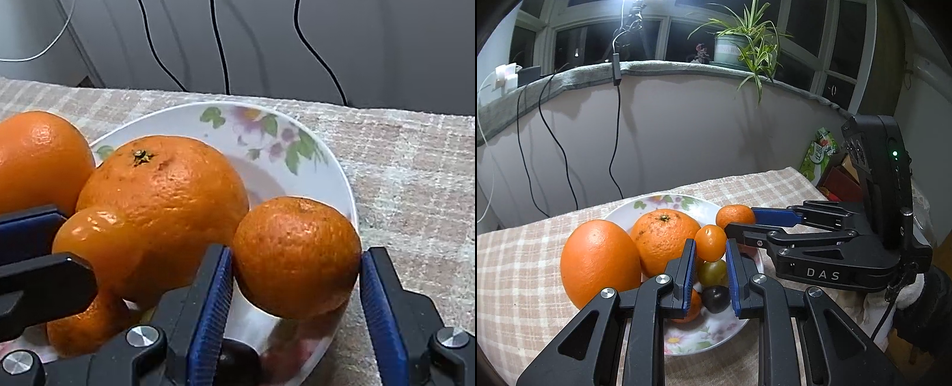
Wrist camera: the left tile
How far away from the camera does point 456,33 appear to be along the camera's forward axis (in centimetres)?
33.0

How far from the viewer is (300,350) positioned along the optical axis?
0.417 feet

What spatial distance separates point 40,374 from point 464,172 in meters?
0.193

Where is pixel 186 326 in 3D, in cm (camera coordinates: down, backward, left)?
(2.9, -8.8, 1.1)

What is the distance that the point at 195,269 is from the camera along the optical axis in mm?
154

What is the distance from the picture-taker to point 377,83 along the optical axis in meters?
0.424

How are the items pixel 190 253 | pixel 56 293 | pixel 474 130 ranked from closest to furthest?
pixel 56 293 < pixel 190 253 < pixel 474 130

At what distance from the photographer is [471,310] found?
0.470ft

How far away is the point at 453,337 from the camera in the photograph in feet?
0.245

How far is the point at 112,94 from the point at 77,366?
0.291 metres

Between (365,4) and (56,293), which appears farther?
(365,4)

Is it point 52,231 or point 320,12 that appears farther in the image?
point 320,12

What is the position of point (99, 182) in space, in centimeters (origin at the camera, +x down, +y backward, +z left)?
(-0.3, -16.1, 5.5)

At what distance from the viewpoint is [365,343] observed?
5.97 inches

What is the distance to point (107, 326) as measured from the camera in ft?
0.500

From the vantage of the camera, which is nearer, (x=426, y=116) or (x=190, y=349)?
(x=190, y=349)

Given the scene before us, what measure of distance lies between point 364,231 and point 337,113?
8.6cm

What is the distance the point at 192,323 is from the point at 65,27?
65.7 centimetres

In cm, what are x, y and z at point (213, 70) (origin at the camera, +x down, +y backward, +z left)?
(-15.9, -53.6, 3.3)

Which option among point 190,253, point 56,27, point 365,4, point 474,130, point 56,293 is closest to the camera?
point 56,293

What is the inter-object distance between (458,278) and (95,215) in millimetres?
139

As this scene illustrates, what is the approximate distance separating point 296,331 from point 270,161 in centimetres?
8.7

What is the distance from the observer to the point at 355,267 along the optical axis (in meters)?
0.115
